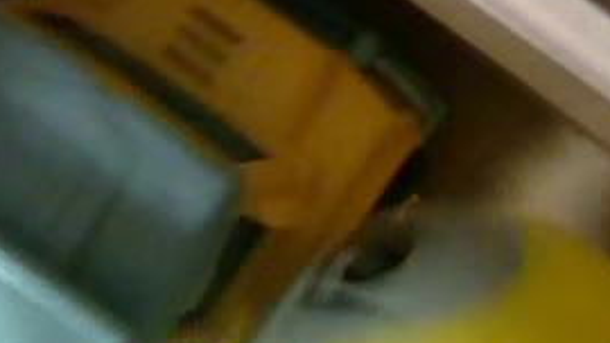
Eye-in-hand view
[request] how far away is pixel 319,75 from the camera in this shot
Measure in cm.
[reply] Estimated at 12.6 centimeters.
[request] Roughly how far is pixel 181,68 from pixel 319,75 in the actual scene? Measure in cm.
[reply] Estimated: 2.3 centimeters.
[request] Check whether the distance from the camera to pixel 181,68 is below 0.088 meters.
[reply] No
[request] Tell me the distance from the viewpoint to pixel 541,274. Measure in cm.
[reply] About 8.8 centimeters.
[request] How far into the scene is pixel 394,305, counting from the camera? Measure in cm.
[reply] Maybe 8.9 centimeters.
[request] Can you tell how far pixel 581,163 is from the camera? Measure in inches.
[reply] It's 5.3 inches away.
